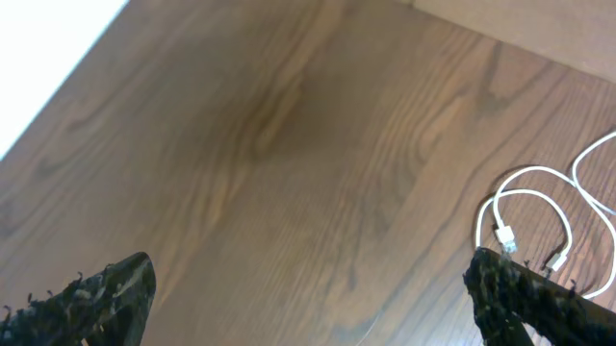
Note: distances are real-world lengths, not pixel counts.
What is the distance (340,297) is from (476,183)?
0.20m

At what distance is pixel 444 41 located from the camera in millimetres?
398

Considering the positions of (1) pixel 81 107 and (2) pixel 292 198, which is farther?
(1) pixel 81 107

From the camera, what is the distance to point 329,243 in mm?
358

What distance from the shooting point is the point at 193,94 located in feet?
1.44

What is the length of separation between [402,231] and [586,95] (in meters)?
0.26

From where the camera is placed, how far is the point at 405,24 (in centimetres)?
41.3

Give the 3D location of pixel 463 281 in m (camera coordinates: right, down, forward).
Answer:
(0.166, 0.115, 0.326)

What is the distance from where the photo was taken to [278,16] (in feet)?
1.48

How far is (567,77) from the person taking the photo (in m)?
0.36

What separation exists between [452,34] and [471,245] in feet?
0.87

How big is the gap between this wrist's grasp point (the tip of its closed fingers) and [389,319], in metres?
0.28

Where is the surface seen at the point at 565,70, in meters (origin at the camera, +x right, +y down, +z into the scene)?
(0.306, -0.119, 0.363)

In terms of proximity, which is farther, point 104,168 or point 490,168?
point 104,168

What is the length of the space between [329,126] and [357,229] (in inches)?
5.18

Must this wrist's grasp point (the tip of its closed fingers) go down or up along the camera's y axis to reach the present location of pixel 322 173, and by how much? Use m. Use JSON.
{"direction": "up", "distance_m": 0.033}

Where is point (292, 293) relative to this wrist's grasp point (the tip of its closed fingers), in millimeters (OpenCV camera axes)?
(-14, 103, 256)

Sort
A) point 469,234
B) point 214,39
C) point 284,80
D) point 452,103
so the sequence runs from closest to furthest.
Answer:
point 469,234
point 452,103
point 284,80
point 214,39

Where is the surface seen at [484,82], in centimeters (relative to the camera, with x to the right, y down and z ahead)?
(21.7, -10.9, 37.6)

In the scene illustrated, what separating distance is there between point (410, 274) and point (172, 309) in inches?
10.94

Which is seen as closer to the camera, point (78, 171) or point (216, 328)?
point (216, 328)

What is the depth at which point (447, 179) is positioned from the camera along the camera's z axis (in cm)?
35.5

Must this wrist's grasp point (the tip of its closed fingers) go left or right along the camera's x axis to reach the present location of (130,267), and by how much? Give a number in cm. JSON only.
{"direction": "left", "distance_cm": 4.7}

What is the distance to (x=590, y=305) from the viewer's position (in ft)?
0.21

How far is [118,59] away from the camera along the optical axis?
48.0cm

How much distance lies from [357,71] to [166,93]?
271 millimetres

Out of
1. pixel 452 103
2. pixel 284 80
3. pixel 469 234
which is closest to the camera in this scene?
pixel 469 234
